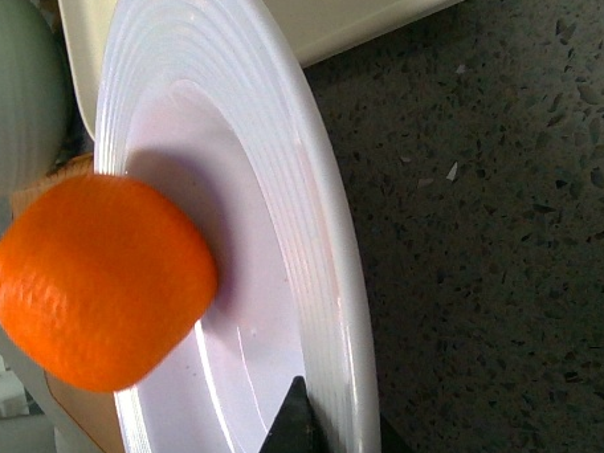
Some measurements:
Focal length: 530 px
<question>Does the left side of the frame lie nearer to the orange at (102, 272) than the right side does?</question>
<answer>yes</answer>
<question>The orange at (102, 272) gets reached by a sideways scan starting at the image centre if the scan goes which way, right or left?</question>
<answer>left</answer>
